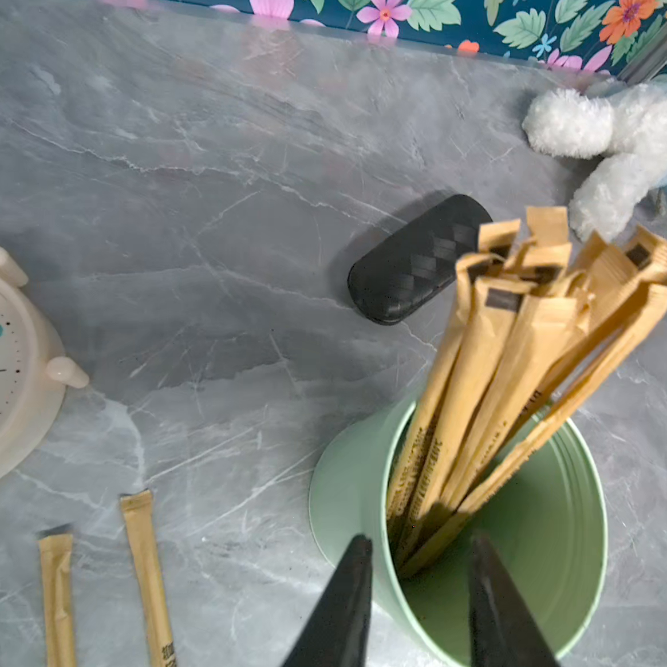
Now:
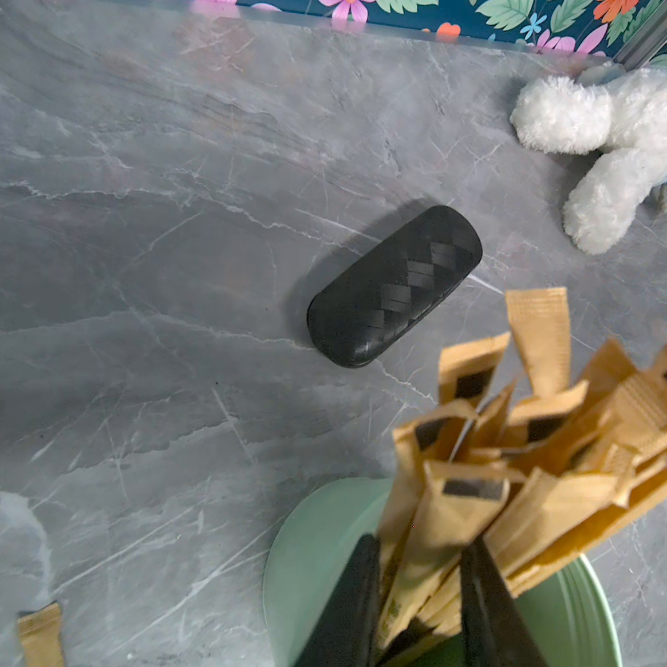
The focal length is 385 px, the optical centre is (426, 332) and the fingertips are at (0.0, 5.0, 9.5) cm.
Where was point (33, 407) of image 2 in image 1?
[130, 335]
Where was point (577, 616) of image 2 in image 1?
[574, 494]
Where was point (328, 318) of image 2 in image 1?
[367, 278]
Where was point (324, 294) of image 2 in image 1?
[362, 261]
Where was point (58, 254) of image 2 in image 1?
[150, 216]
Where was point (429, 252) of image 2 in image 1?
[451, 231]
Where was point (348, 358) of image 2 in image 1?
[382, 314]
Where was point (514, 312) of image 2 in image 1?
[531, 219]
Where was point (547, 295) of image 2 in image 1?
[554, 211]
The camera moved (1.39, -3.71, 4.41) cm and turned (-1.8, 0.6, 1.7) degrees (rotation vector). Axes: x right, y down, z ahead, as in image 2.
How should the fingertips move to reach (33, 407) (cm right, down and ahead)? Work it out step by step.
Match in image 1: (130, 335)
Lens distortion: small
Corrected for the turn = (130, 335) rotated by (1.8, -0.6, -1.7) degrees = (124, 332)
Shift in x = 124 - 33 = 91 px
Pixels from centre = 124 - 426 = -302 px
Depth = (focal length * move right - pixels from centre * move ahead) / shift = (385 * 1.39 - (-302) * 4.41) / 91 = (535.15 - (-1331.82)) / 91 = 1866.97 / 91 = 20.5 cm
Right of the camera ~ -21.0 cm
Down from the camera ~ 3.7 cm
From the fingertips = (right, down, depth) - fingertips = (-21.0, 3.7, 20.5) - (0.0, 5.0, 9.5) = (-21.0, -1.3, 11.0) cm
Would closing now pinch that exact spot? no
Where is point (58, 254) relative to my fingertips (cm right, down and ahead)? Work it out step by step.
Match in image 1: (150, 216)
Lens distortion: small
Corrected for the turn = (150, 216) rotated by (1.8, -0.6, -1.7) degrees = (138, 210)
Shift in x = 138 - 58 = 80 px
Pixels from centre = 138 - 426 = -288 px
Depth = (focal length * move right - pixels from centre * move ahead) / shift = (385 * 1.39 - (-288) * 4.41) / 80 = (535.15 - (-1270.08)) / 80 = 1805.23 / 80 = 22.6 cm
Right of the camera ~ -21.6 cm
Down from the camera ~ -4.3 cm
From the fingertips = (right, down, depth) - fingertips = (-21.6, -4.3, 22.6) - (0.0, 5.0, 9.5) = (-21.6, -9.3, 13.1) cm
Would closing now pinch that exact spot? no
